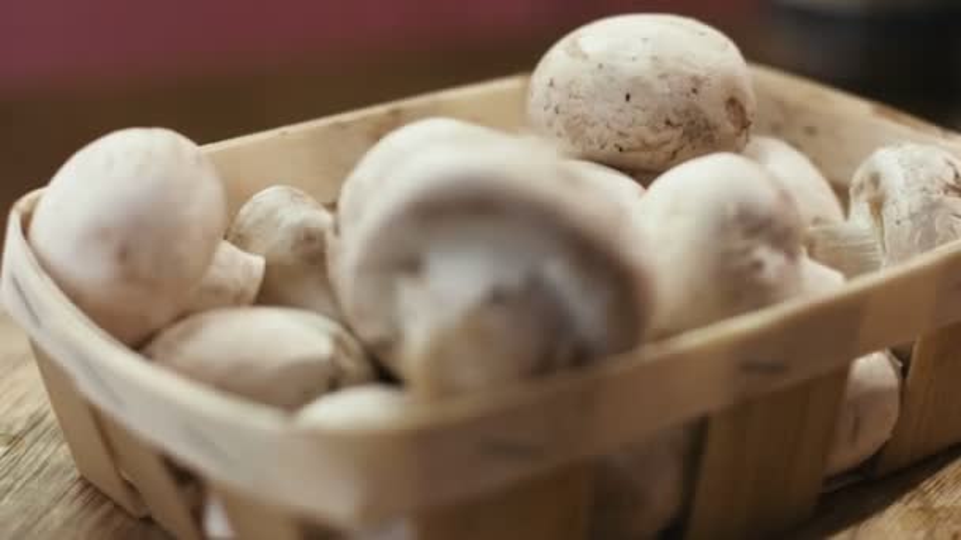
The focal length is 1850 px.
Which is the more faraway one, the mushroom stem located at column 478, row 326 or the speckled mushroom cap located at column 642, row 92? Answer in JSON.
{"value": "speckled mushroom cap"}
Which is the more faraway one, the spot at column 590, row 70 or the mushroom located at column 487, row 267? Answer in JSON.
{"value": "spot at column 590, row 70"}
Looking at this photo, what's the depth of the spot at column 418, row 288? I need it in millimeters. Answer in JSON.
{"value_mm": 323}
How far from the camera would you say the spot at column 677, row 441 is? I need it in millimeters. Answer in JSON.
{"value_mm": 351}
In this photo, does the spot at column 131, row 166 lie less than 800 mm from the point the shot was taken from? Answer in JSON.
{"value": true}
